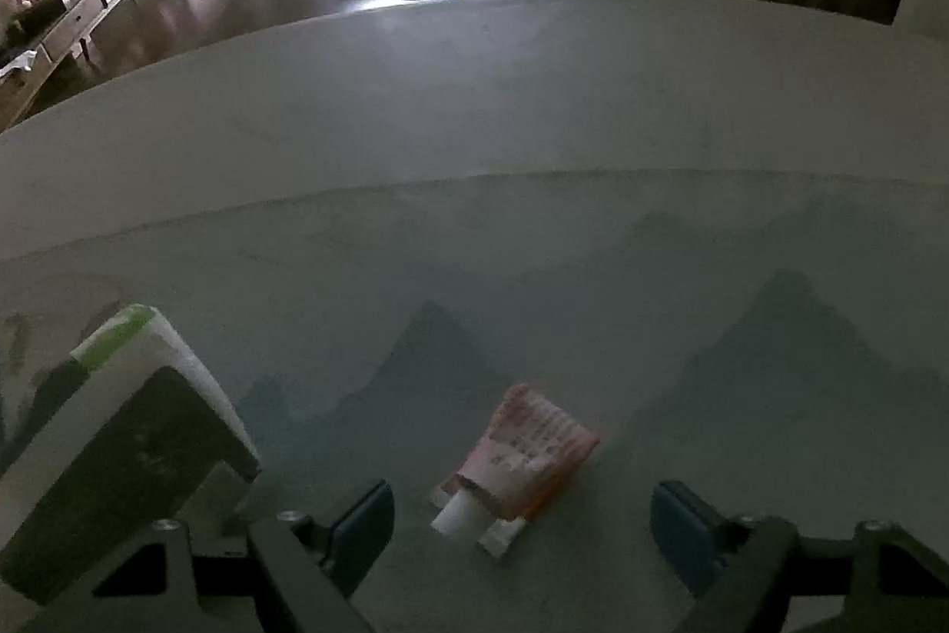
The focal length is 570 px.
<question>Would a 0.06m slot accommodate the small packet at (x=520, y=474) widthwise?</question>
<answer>Yes</answer>
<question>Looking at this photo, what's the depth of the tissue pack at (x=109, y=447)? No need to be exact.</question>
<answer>13cm</answer>
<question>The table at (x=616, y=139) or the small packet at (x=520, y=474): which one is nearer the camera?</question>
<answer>The small packet</answer>
